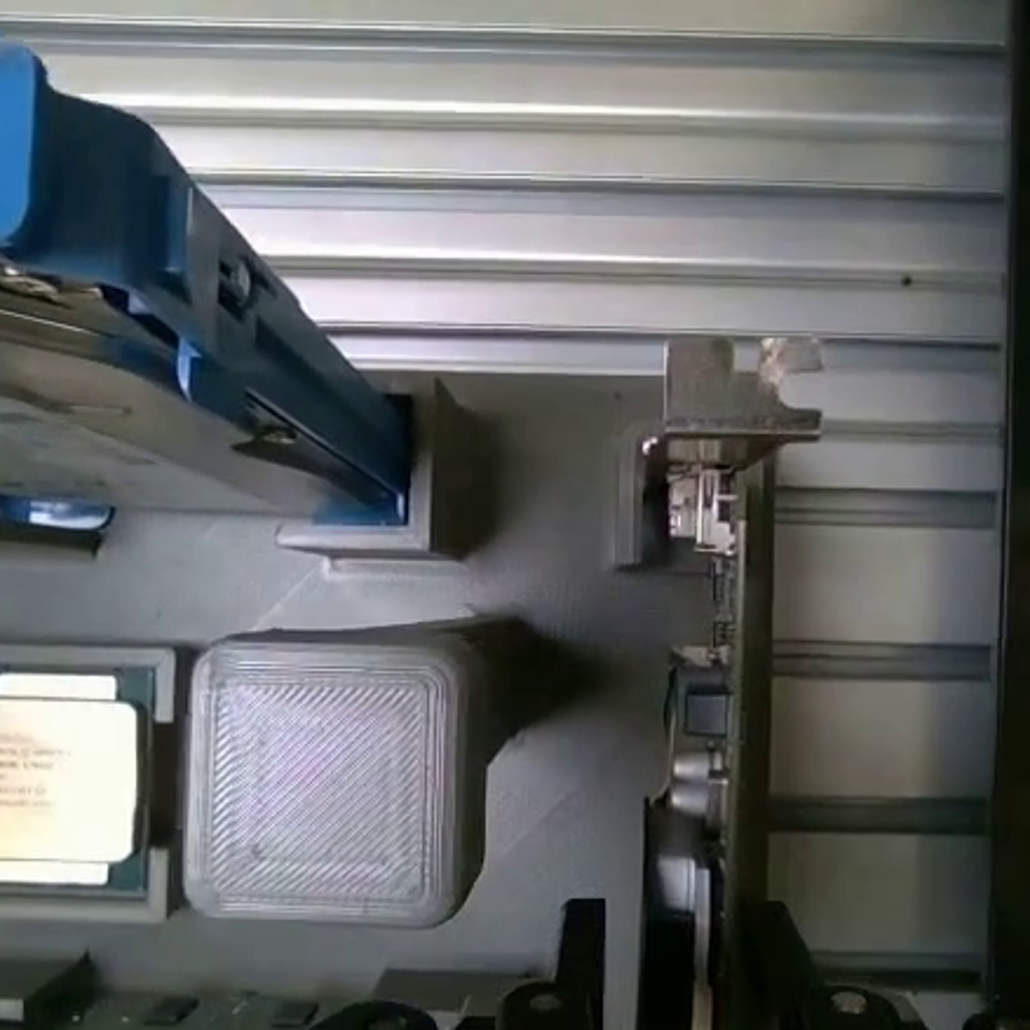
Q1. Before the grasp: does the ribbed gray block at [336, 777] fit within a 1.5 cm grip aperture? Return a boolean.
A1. False

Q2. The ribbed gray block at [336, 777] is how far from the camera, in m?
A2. Approximately 0.090 m.

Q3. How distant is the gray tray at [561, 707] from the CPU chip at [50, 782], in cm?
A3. Just about 12.1 cm.

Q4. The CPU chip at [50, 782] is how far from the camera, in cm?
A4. I'd estimate 21.3 cm.

